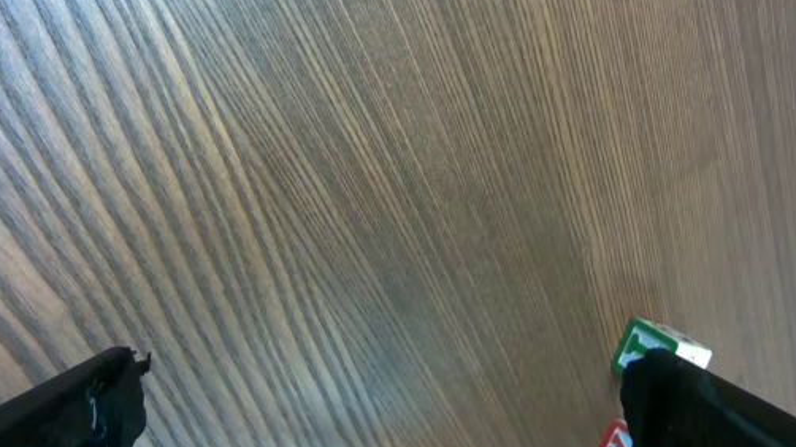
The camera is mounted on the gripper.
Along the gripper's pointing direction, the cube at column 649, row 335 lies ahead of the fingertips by 136 millimetres.
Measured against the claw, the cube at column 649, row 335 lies right.
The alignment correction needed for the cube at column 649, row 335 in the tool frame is 133 millimetres right and 111 millimetres down.
